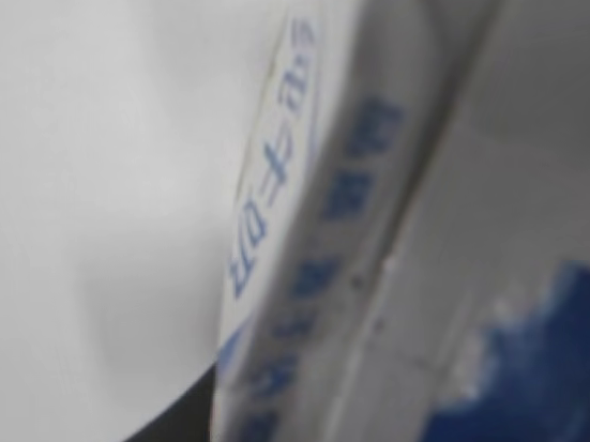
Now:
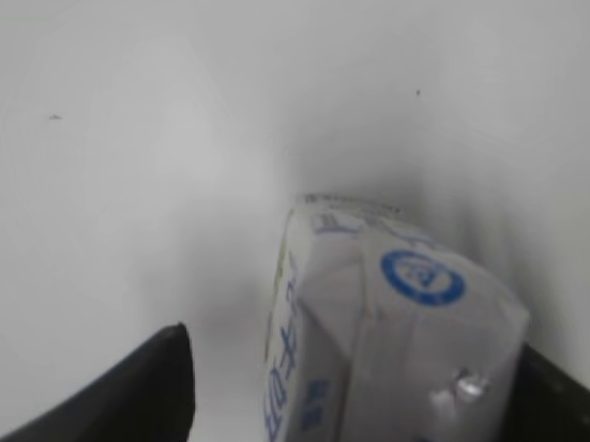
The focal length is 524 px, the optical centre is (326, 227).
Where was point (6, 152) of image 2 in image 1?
out of view
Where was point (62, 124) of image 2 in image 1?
out of view
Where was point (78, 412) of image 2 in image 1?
on the gripper
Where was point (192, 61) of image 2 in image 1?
out of view
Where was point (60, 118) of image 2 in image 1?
out of view
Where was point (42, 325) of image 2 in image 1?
out of view
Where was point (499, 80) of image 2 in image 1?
out of view
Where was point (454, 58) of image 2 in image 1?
out of view
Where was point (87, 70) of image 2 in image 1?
out of view
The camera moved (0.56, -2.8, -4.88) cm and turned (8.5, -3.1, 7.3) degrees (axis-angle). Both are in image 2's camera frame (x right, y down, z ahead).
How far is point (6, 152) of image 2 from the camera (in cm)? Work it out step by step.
In image 1: out of view, so can't triangulate
Depth ≈ 18.1 cm
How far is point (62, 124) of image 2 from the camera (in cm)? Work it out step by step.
In image 1: out of view, so can't triangulate
Depth ≈ 18.1 cm
